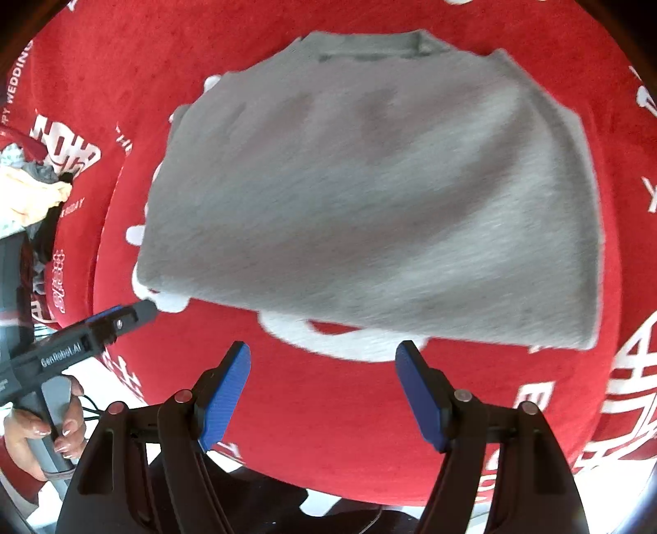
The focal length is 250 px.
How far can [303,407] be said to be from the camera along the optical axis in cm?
18.1

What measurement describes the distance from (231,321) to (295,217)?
10.4 cm

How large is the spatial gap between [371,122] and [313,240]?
0.321 ft

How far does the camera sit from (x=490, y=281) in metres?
0.133

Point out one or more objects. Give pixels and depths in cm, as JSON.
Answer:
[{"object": "garment", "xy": [370, 197], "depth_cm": 15.3}]

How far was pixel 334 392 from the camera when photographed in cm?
17.2

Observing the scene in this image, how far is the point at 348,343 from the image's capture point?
6.58 inches

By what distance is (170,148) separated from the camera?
20.5 centimetres

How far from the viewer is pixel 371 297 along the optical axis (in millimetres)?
150

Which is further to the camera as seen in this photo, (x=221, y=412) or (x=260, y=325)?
(x=260, y=325)

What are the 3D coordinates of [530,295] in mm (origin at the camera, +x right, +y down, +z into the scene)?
(135, 11, 124)

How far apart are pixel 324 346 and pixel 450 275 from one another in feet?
0.320

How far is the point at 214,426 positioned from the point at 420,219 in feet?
0.494

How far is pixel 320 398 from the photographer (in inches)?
6.92

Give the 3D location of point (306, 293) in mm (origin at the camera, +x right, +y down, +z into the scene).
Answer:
(-11, 9, 162)

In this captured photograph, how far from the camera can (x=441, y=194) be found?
143mm

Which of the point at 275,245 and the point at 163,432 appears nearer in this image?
the point at 163,432

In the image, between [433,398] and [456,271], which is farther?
[456,271]
